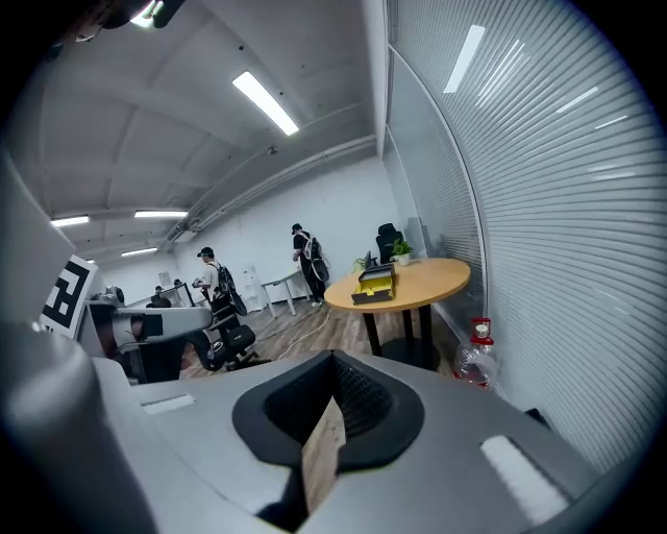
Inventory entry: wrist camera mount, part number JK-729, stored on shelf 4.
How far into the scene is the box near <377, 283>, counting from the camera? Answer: 0.91 meters
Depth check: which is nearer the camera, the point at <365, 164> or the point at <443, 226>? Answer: the point at <443, 226>
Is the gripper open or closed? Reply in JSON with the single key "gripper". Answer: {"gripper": "open"}
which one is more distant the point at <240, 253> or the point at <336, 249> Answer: the point at <240, 253>
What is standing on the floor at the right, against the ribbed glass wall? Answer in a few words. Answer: A large clear plastic bottle with a red top
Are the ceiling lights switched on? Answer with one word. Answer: Yes
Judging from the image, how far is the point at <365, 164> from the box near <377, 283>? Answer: 2.94 meters
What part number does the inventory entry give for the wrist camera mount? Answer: The part number for the wrist camera mount is JK-729.
